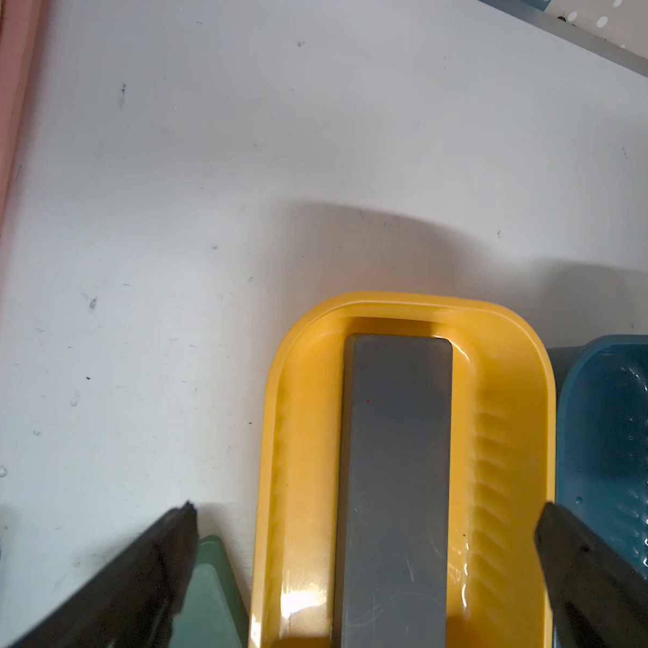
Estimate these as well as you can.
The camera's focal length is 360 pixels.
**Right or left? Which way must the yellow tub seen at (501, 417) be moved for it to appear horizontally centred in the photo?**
Left

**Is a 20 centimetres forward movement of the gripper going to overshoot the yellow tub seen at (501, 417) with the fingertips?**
Yes

